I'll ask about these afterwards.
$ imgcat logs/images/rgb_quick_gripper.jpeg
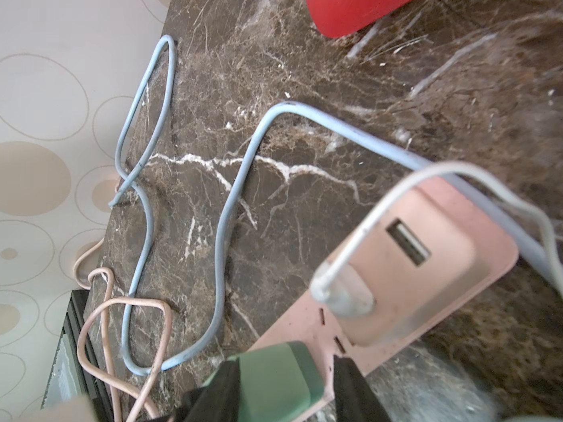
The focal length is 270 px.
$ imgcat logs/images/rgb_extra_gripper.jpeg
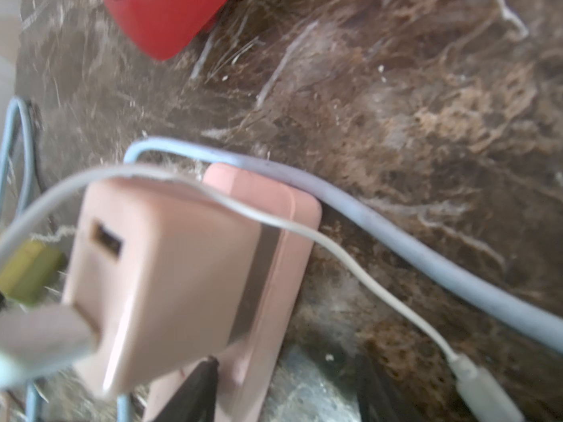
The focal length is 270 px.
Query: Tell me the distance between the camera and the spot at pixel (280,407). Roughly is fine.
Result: 11 centimeters
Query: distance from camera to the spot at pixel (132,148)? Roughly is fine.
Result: 17 centimeters
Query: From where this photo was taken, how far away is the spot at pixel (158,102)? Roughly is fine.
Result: 17 centimeters
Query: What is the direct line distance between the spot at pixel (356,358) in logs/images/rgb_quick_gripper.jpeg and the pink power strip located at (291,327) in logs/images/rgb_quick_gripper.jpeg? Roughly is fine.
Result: 4 centimeters
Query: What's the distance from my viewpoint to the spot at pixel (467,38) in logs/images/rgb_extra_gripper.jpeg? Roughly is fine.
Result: 9 centimeters
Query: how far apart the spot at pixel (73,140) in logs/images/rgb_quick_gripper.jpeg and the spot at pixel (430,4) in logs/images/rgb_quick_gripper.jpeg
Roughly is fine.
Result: 49 centimeters
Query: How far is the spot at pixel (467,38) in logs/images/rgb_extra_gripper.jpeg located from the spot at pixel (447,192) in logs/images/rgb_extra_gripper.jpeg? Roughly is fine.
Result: 5 centimeters
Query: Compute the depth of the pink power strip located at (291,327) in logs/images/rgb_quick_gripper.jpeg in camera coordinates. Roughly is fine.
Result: 14 centimeters
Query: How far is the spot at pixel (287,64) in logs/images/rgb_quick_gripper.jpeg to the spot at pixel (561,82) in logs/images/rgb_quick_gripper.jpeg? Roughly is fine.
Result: 16 centimeters
